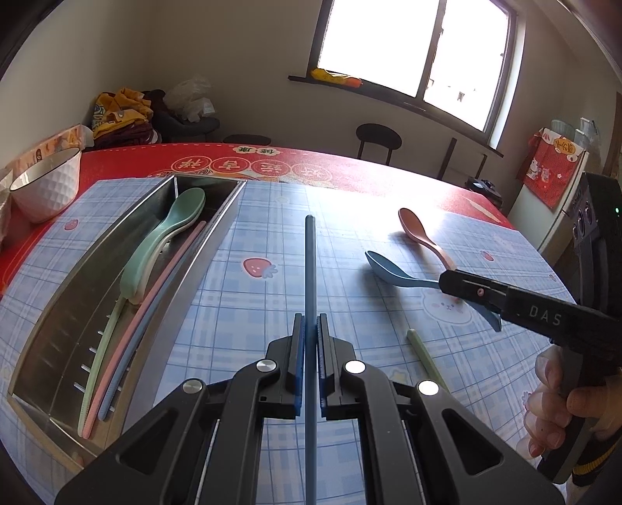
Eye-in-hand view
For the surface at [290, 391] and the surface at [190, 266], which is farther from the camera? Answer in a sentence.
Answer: The surface at [190, 266] is farther.
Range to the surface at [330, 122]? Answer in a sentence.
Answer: The depth is 108.1 centimeters.
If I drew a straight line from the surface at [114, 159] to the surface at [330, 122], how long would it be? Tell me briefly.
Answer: 101.9 centimeters
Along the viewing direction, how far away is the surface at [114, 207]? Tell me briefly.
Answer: Roughly 23.1 centimeters.
